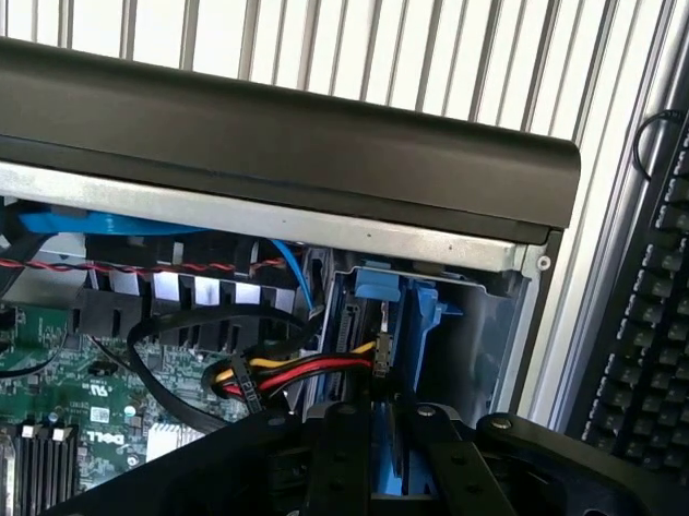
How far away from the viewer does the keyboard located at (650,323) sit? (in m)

Around 0.301 m

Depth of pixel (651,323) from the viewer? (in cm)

Around 30.1 cm

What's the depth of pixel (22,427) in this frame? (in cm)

Around 29.1 cm

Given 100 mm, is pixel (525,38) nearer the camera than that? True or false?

False

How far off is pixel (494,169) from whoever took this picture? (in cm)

Around 14.0 cm

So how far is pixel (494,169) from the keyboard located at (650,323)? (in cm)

Around 24.5 cm

